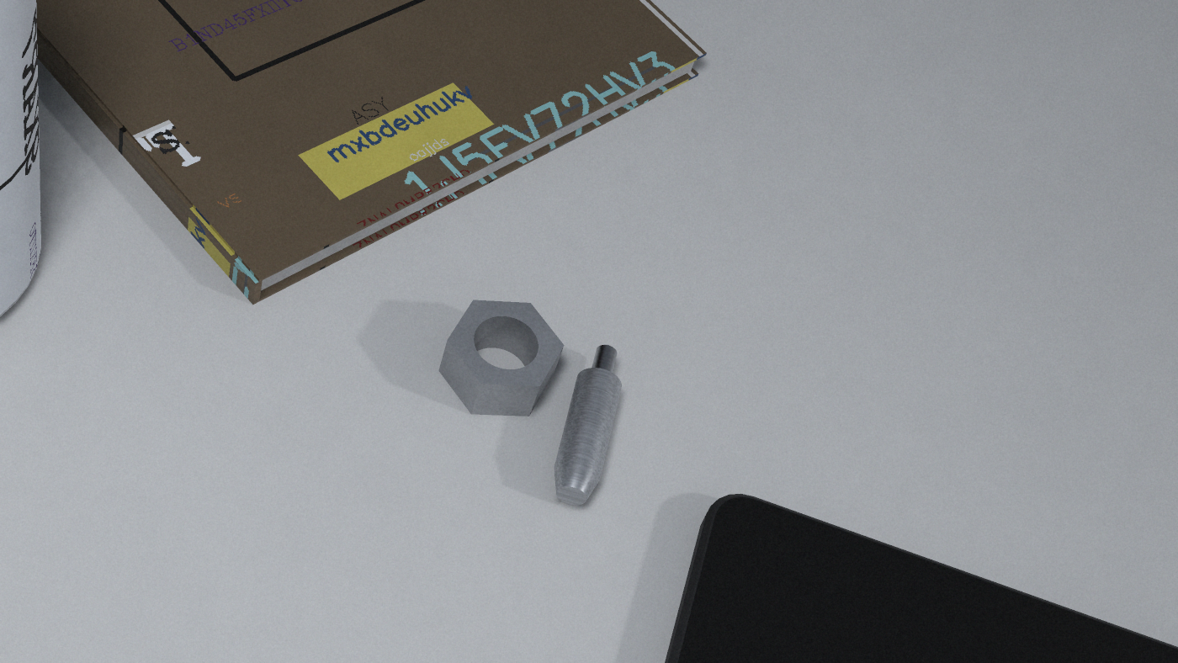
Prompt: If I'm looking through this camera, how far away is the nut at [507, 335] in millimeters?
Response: 452

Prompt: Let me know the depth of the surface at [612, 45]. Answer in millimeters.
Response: 520

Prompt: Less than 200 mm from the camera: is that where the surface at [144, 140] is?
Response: no

